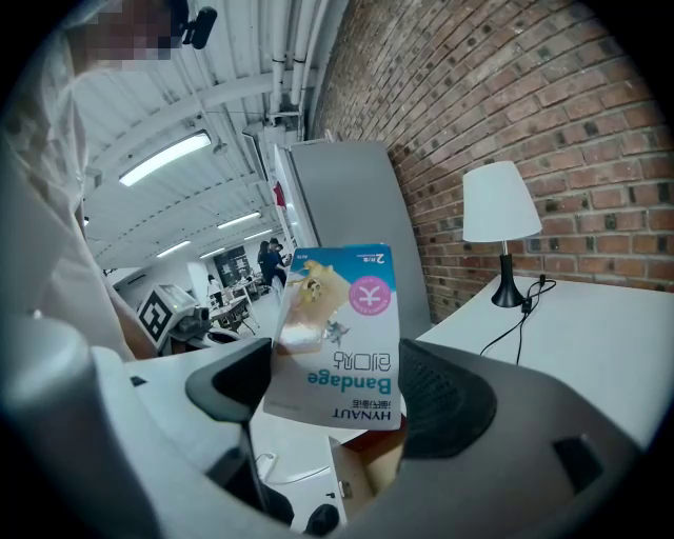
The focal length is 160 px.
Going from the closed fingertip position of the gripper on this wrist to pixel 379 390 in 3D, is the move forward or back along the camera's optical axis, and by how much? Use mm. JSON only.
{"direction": "back", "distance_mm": 33}

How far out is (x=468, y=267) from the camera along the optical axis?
0.60 m

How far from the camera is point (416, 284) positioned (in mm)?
806

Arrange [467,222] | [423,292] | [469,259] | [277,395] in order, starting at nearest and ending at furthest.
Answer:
[277,395] < [467,222] < [469,259] < [423,292]

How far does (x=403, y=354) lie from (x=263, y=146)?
2.69m

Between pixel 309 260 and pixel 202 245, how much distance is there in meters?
5.22

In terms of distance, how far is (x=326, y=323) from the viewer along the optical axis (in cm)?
9.5

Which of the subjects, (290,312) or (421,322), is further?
(421,322)

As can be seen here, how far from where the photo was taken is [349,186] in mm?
682

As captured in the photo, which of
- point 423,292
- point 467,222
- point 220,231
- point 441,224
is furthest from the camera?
point 220,231

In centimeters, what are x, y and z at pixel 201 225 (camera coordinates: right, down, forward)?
(-363.4, -107.8, 362.8)

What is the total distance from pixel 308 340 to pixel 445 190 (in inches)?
31.69

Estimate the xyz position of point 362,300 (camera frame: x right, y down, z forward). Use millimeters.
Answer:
(19, 23, 97)

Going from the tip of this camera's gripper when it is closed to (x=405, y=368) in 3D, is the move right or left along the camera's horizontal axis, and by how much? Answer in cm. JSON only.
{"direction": "right", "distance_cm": 4.7}

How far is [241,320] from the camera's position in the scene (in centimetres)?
251.5

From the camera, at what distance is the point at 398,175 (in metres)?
0.81

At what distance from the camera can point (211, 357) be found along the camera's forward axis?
0.167 feet

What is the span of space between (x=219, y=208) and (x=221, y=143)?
108.72 inches

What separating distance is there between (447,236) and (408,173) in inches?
15.51

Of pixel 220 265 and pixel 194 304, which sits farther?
pixel 220 265

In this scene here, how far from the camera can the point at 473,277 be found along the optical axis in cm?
58.0

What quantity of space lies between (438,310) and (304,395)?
104.2 centimetres

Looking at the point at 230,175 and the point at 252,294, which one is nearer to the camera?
the point at 230,175

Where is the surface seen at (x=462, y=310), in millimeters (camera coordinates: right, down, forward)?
(394, 138, 391)

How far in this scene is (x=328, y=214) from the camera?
66.0 centimetres

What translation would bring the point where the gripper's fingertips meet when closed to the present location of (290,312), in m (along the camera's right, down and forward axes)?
(-0.021, -0.022, -0.007)

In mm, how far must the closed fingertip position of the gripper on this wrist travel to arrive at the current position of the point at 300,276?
47
